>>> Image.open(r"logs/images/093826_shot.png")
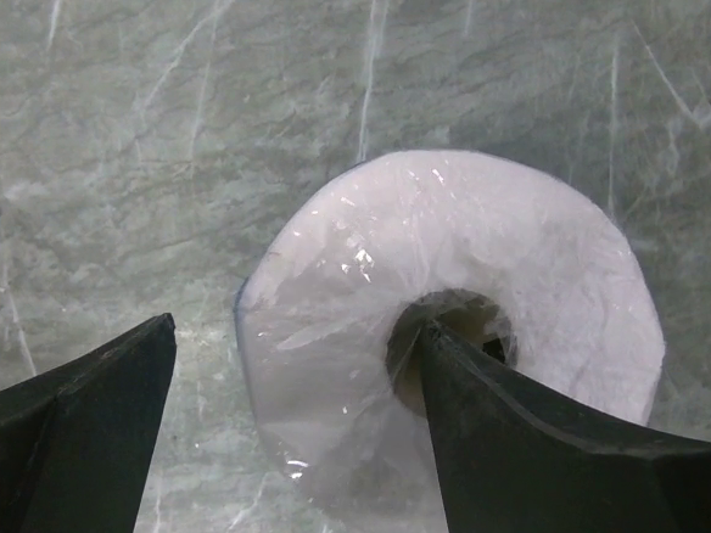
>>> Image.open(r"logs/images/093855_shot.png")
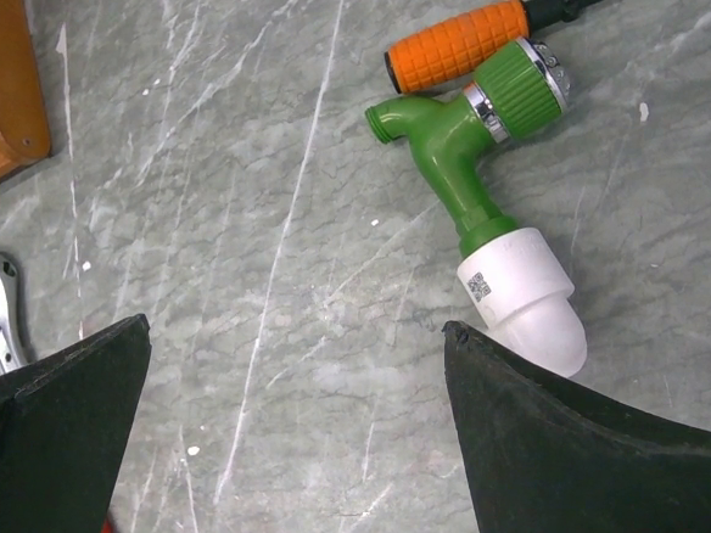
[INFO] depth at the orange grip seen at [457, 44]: 0.243 m
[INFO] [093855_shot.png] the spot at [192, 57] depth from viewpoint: 0.320 m
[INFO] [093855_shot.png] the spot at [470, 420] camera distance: 0.124 m
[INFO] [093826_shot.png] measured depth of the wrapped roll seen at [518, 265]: 0.155 m
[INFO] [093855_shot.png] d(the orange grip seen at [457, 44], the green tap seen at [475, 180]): 0.064 m
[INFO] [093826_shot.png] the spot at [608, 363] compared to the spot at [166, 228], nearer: the spot at [608, 363]
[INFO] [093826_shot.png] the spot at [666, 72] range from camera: 0.252 m
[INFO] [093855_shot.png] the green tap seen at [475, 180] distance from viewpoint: 0.236 m
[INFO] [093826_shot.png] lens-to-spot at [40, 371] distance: 0.230 m
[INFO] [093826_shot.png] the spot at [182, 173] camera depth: 0.235 m
